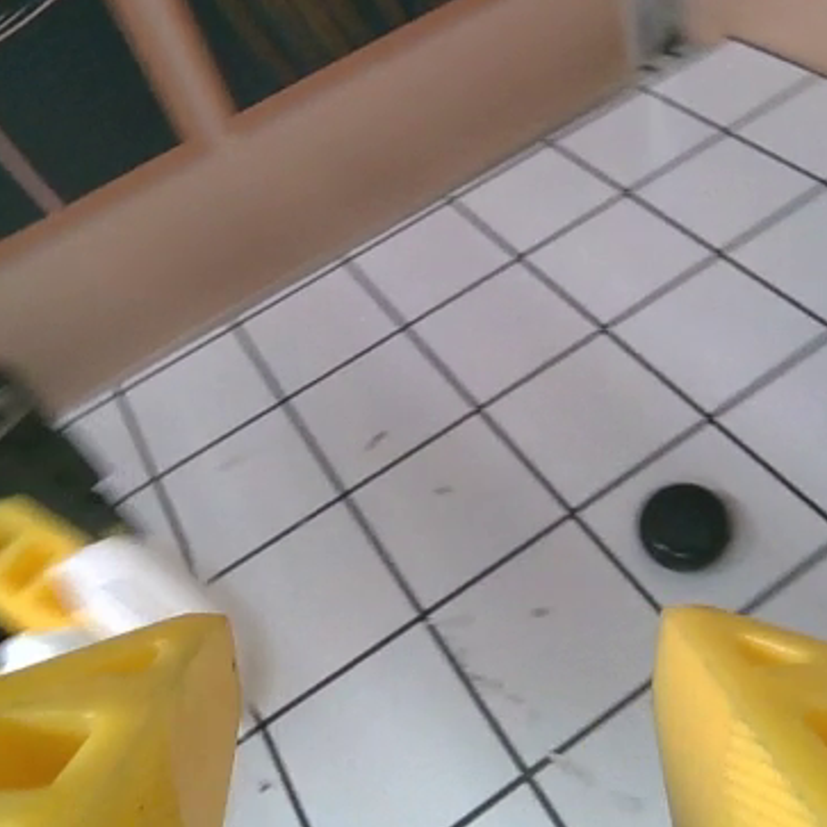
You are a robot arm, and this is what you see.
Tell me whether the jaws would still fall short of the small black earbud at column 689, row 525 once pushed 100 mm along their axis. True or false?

True

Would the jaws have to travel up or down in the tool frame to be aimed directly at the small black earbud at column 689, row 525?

Down

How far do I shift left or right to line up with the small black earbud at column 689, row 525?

13 cm right

